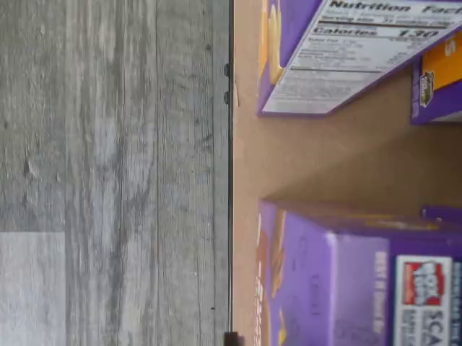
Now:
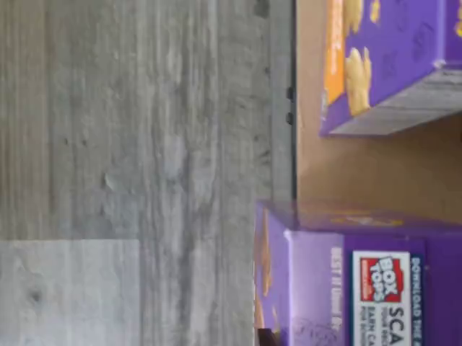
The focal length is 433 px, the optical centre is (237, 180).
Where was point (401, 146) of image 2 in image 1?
[344, 128]
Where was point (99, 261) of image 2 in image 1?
[20, 255]
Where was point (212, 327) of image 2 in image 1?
[146, 328]
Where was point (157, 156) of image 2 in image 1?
[87, 139]
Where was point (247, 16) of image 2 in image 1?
out of view
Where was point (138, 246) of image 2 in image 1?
[65, 239]
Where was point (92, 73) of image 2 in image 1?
[15, 48]
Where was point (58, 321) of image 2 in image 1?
out of view
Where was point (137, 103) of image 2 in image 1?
[65, 81]
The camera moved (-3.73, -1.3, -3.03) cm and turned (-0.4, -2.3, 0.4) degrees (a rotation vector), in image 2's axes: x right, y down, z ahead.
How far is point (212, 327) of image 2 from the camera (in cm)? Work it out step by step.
Match in image 1: (146, 328)
Lens distortion: small
Without the rotation = (146, 328) rotated by (0.4, 2.3, -0.4) degrees = (165, 324)
Parallax in x = 165 - 212 = -47 px
Pixels from centre = 165 - 237 = -72 px
Depth = (focal length * move right - pixels from centre * move ahead) / parallax = (433 * (-3.73) - (-72) * (-3.03)) / (-47) = (-1615.09 - 218.16) / (-47) = -1833.25 / (-47) = 39.0 cm
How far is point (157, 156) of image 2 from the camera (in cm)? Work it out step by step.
Match in image 1: (87, 139)
Lens distortion: small
Without the rotation = (87, 139) rotated by (0.4, 2.3, -0.4) degrees = (106, 137)
Parallax in x = 106 - 157 = -51 px
Pixels from centre = 106 - 237 = -131 px
Depth = (focal length * move right - pixels from centre * move ahead) / parallax = (433 * (-3.73) - (-131) * (-3.03)) / (-51) = (-1615.09 - 396.93) / (-51) = -2012.02 / (-51) = 39.5 cm
